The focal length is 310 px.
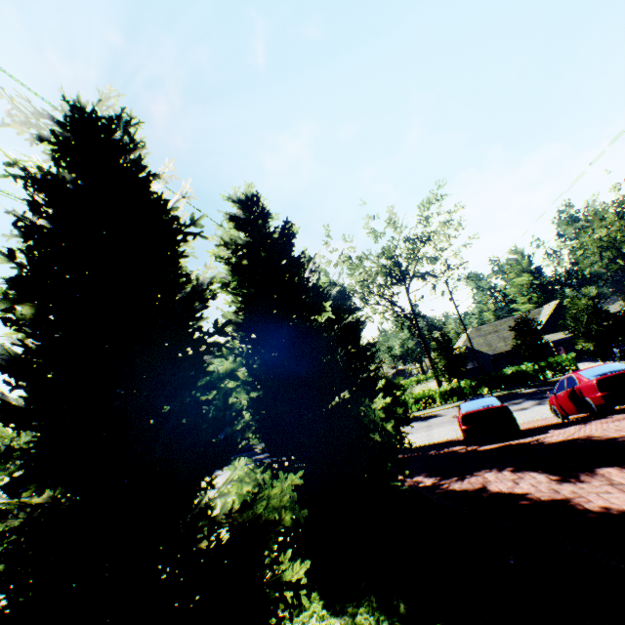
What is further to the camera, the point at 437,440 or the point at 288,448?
the point at 437,440

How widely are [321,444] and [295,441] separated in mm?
2156

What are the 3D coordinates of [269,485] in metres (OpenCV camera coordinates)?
(-0.66, 2.64, 4.76)

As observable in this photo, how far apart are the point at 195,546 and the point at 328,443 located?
373cm

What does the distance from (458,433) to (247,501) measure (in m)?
18.8

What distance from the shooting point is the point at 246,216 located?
1035 cm

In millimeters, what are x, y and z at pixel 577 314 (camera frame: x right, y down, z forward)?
(16955, 156, 19984)

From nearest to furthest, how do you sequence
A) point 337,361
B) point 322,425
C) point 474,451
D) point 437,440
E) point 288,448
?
point 322,425 → point 288,448 → point 337,361 → point 474,451 → point 437,440

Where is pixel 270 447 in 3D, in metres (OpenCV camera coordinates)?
(-1.18, 3.86, 8.91)

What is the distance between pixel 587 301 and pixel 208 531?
24787 mm

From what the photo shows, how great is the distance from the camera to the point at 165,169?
518cm

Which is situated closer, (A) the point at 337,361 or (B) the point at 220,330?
(B) the point at 220,330

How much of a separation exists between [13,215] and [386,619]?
754 centimetres

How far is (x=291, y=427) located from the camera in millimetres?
8242

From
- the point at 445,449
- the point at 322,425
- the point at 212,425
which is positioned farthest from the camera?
the point at 445,449

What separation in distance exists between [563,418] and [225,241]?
14.7m

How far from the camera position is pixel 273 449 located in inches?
358

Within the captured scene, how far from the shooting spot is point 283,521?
157 inches

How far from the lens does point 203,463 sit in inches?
150

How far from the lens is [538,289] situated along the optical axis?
7025 cm

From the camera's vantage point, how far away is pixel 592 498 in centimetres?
518

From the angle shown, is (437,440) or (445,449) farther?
(437,440)

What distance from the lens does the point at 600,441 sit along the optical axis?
742 cm
